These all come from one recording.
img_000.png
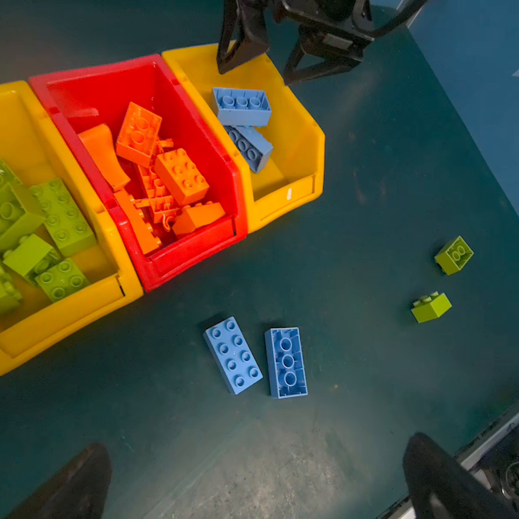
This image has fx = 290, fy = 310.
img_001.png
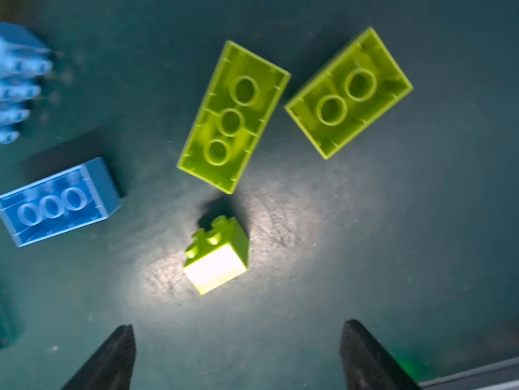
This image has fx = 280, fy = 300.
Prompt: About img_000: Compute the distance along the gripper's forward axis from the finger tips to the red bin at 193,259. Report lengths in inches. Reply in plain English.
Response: Around 7.6 in to go.

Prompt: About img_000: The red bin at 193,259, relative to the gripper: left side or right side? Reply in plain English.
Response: Left, judging by the image.

